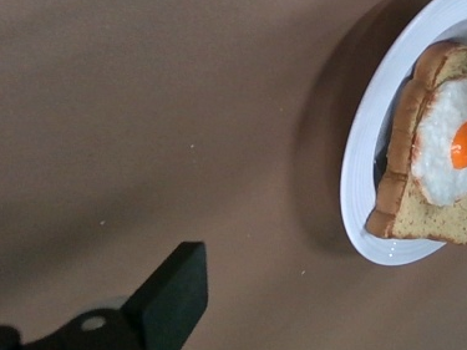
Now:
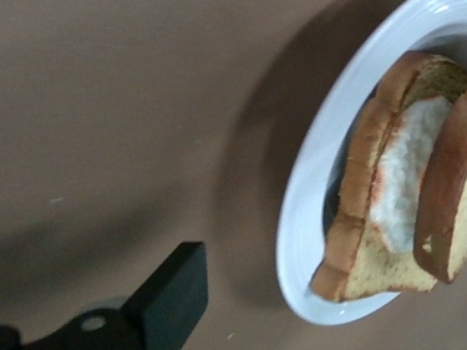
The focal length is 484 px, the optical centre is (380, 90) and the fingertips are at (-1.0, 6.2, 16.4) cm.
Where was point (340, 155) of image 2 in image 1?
[385, 125]
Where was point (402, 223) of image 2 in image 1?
[438, 180]
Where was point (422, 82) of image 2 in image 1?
[450, 66]
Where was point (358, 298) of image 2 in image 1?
[403, 238]
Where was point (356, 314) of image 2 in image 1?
[405, 259]
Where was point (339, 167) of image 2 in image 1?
[385, 135]
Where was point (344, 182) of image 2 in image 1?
[390, 146]
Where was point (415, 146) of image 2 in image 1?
[445, 116]
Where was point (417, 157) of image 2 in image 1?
[448, 125]
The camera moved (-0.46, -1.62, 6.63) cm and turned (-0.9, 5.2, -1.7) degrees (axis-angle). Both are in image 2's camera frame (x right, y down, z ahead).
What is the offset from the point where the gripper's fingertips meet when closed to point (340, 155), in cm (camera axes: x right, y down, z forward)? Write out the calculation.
Same point in image 1: (385, 125)
Lens distortion: small
With the camera's turn undone = (385, 125) rotated by (0.9, -5.2, 1.7) degrees = (340, 117)
Parallax in y = 117 - 155 = -38 px
Pixels from centre = 117 - 90 = 27 px
Depth = (focal length * move down - pixels from centre * move ahead) / parallax = (484 * (-1.62) - 27 * 6.63) / (-38) = (-784.08 - 179.01) / (-38) = -963.09 / (-38) = 25.3 cm
Right of the camera = (x - centre x) * depth / focal length = (340 - 380) * 25.3 / 484 = -2.1 cm
Down from the camera = (y - centre y) * depth / focal length = (155 - 90) * 25.3 / 484 = 3.4 cm
Offset = (right, down, depth) - fingertips = (-2.1, 3.4, 25.3) - (-1.0, 6.2, 16.4) = (-1.1, -2.8, 8.9) cm
Between the fingers? no
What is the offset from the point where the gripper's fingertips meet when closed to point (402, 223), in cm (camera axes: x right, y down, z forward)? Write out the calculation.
Same point in image 1: (438, 180)
Lens distortion: small
With the camera's turn undone = (438, 180) rotated by (0.9, -5.2, 1.7) degrees = (391, 173)
Parallax in y = 173 - 223 = -50 px
Pixels from centre = 173 - 90 = 83 px
Depth = (focal length * move down - pixels from centre * move ahead) / parallax = (484 * (-1.62) - 83 * 6.63) / (-50) = (-784.08 - 550.29) / (-50) = -1334.37 / (-50) = 26.7 cm
Right of the camera = (x - centre x) * depth / focal length = (402 - 380) * 26.7 / 484 = 1.2 cm
Down from the camera = (y - centre y) * depth / focal length = (223 - 90) * 26.7 / 484 = 7.3 cm
Offset = (right, down, depth) - fingertips = (1.2, 7.3, 26.7) - (-1.0, 6.2, 16.4) = (2.2, 1.1, 10.3) cm
Between the fingers? no
